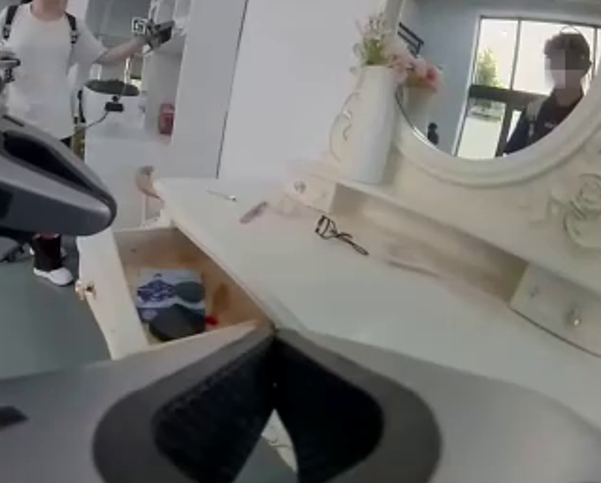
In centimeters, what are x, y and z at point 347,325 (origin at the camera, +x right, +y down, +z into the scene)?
(4.9, 8.7, 29.4)

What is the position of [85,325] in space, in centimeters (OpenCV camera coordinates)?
(-92.2, 39.8, 105.6)

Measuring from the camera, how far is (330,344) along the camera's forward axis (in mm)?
101

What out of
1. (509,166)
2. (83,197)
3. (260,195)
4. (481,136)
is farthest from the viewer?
(260,195)

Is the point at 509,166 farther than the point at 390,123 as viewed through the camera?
No

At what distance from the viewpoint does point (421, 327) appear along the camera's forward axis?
30.9 centimetres

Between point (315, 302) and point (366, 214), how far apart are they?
399 mm

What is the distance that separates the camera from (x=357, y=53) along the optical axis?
613 millimetres

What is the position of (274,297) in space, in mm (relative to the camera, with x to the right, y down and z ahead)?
(-29, 62, 316)

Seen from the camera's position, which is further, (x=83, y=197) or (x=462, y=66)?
(x=462, y=66)

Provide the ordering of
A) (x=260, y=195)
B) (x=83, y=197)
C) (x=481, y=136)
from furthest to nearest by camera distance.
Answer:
(x=260, y=195)
(x=481, y=136)
(x=83, y=197)

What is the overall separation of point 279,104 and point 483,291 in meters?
0.826

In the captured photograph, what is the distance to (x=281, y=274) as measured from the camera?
36.1 centimetres

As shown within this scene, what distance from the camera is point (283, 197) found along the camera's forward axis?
68.4 cm

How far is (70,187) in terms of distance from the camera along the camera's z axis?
0.142 metres

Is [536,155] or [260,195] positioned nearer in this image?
[536,155]

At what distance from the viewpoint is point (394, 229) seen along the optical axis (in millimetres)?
617

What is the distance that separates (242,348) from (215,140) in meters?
1.295

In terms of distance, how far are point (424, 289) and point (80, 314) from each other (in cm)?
139.8

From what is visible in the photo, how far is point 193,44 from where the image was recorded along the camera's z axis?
0.956 metres

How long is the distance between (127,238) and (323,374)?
1.705 feet

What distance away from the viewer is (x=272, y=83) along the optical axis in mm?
924

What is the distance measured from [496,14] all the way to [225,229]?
26.70 inches
